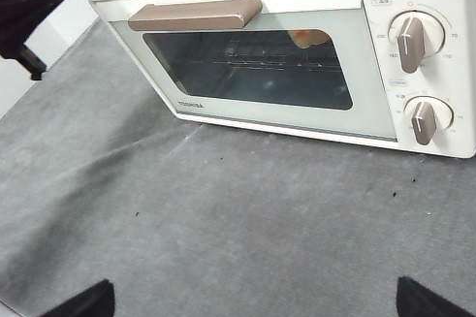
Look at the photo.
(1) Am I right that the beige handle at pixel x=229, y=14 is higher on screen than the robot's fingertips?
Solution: Yes.
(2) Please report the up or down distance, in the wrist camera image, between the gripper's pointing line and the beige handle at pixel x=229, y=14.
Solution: 7.5 centimeters up.
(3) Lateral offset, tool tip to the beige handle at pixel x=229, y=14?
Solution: 2.0 centimeters to the left.
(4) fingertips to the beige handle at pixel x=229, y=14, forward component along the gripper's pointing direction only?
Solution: 25.2 centimeters.
